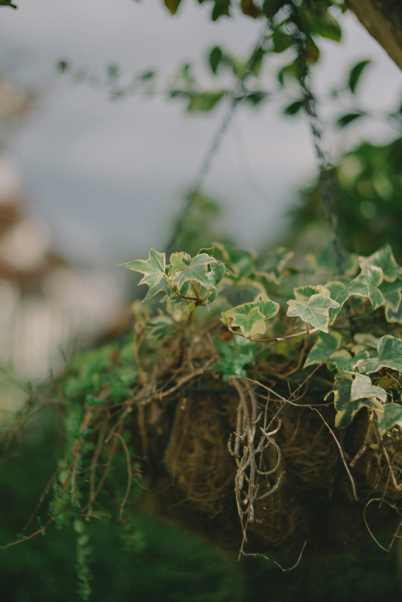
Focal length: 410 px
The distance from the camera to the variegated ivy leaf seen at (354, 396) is 299 mm.
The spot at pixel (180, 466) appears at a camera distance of 428 mm.
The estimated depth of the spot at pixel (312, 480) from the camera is 383 mm.
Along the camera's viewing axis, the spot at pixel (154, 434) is 436 mm out.
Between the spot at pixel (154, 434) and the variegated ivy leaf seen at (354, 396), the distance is 224 mm.
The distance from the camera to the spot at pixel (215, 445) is 420 mm.
